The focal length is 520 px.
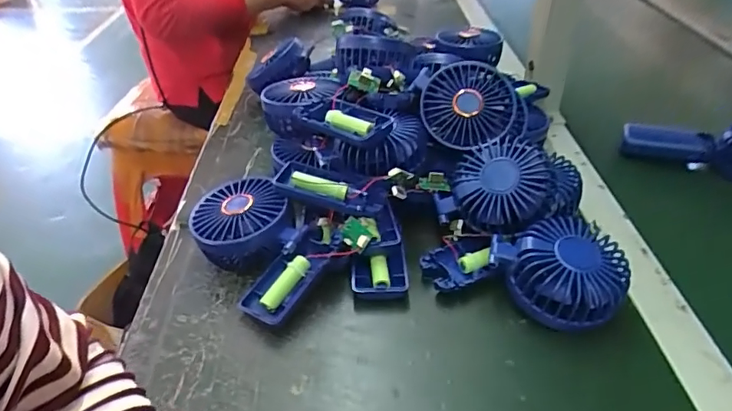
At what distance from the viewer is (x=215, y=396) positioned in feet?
1.170

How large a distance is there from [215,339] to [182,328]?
3.0cm

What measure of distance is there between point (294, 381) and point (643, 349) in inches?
9.77

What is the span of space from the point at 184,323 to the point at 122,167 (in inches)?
29.96

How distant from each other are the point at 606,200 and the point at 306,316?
320mm

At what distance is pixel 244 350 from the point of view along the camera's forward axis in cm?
38.8

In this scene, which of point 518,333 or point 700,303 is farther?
point 700,303

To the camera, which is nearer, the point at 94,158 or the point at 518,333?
the point at 518,333

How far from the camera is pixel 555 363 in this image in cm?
36.9

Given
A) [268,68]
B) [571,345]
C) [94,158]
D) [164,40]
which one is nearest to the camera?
[571,345]

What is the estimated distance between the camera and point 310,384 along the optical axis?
0.362 m

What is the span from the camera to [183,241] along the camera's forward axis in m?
0.489

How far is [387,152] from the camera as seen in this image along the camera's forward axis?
0.463 m

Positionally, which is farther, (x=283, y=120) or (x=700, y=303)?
(x=700, y=303)

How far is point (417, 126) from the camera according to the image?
48.7 cm

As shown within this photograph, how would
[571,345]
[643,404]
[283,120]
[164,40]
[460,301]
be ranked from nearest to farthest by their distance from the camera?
1. [643,404]
2. [571,345]
3. [460,301]
4. [283,120]
5. [164,40]

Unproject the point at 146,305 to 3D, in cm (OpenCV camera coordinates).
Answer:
(-18.0, 8.2, 42.6)

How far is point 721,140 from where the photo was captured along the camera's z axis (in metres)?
0.573

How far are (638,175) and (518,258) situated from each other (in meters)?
0.309

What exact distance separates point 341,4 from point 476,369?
791 mm

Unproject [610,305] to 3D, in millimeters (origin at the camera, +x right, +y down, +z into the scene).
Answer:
(177, 73, 376)

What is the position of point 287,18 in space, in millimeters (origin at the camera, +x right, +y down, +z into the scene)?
(-144, -343, 953)

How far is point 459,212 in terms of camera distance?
17.55 inches
